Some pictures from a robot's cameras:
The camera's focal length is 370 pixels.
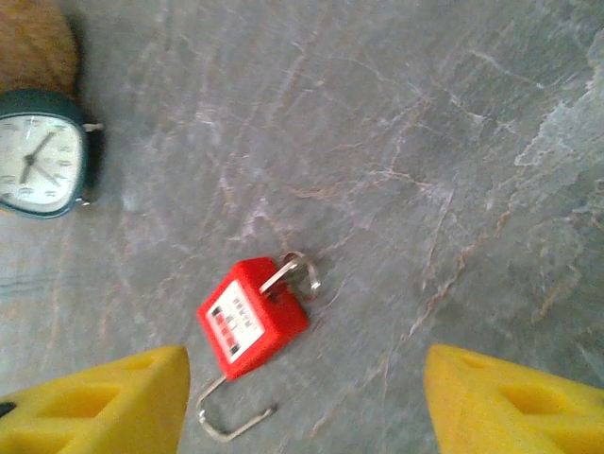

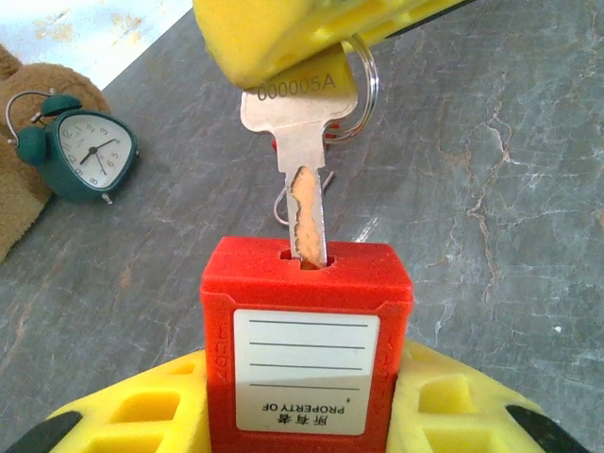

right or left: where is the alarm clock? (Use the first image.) left
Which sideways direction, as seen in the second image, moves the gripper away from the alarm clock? right
